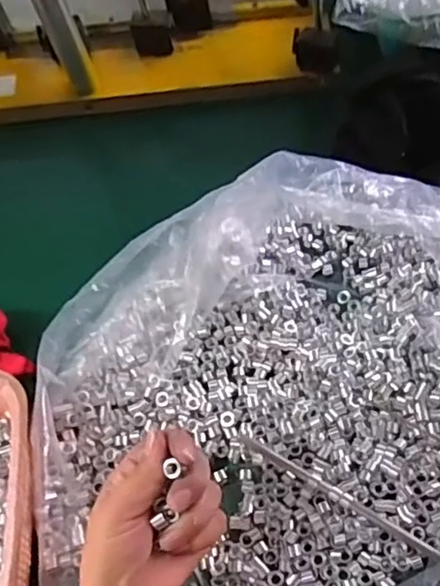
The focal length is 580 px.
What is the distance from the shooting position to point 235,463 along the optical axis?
1.566 feet

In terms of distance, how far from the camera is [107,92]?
0.777 meters

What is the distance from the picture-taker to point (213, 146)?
2.583ft

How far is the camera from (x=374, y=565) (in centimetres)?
40.1

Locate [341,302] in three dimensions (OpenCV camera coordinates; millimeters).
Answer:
(118, 10, 558)

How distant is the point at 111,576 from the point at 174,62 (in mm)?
613

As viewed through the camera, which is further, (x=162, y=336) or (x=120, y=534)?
(x=162, y=336)

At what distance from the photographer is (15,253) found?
0.720 m

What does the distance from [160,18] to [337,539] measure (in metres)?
0.626

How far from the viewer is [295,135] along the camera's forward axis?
77.4cm

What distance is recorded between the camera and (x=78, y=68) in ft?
2.426

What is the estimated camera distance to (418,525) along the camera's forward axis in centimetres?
41.4

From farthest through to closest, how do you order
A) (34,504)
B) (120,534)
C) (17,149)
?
(17,149) > (34,504) > (120,534)

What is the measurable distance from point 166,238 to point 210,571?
0.894 ft

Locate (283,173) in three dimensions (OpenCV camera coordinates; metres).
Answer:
(0.058, -0.097, 0.527)

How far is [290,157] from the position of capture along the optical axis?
0.536 meters

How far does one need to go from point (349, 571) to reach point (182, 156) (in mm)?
552

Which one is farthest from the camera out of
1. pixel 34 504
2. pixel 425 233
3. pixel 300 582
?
pixel 425 233

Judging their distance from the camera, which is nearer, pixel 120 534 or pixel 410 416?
pixel 120 534

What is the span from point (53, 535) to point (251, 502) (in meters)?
0.156

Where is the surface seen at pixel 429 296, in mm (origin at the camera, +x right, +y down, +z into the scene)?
(192, 3, 519)

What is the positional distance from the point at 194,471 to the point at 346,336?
0.211m

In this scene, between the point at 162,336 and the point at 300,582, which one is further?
the point at 162,336
